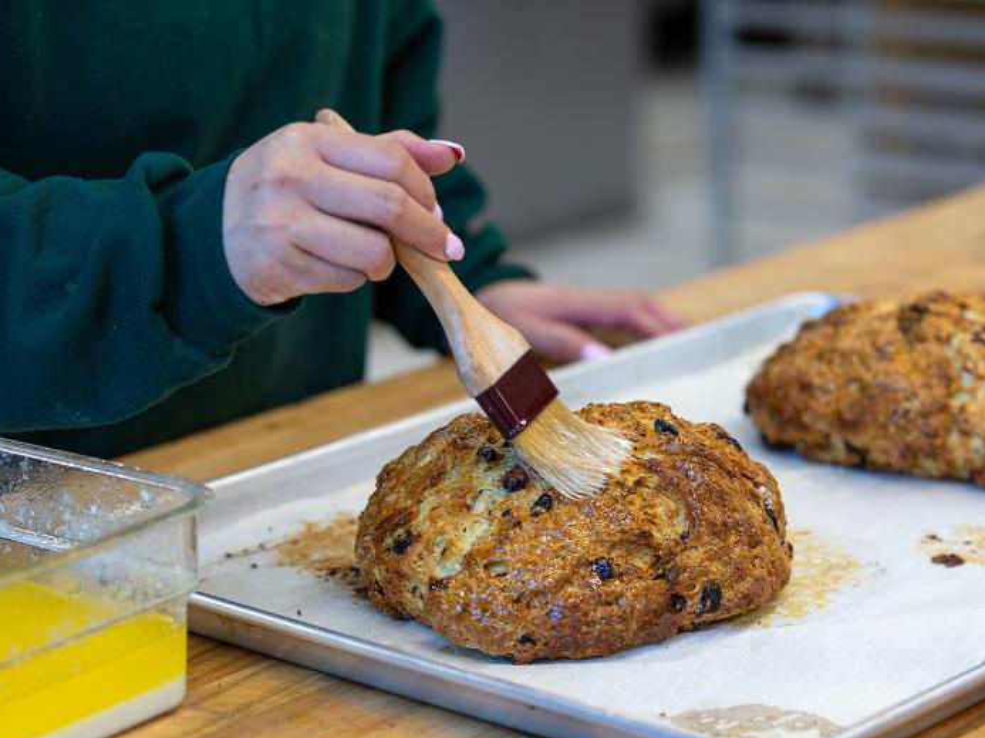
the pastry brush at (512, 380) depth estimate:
119.8cm
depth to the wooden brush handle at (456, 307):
119.7cm
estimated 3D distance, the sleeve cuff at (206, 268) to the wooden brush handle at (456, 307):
11.4cm
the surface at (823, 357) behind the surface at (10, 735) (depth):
38.6cm
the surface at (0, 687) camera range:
107.9cm
